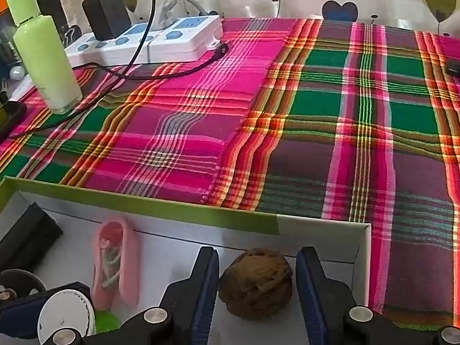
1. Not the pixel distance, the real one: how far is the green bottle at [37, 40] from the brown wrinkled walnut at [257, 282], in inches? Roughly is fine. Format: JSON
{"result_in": 12}
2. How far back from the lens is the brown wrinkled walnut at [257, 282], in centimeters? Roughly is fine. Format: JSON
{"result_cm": 12}
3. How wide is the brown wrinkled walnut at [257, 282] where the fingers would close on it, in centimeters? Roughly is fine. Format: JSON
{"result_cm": 3}
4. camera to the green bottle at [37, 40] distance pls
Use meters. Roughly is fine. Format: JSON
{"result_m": 0.23}
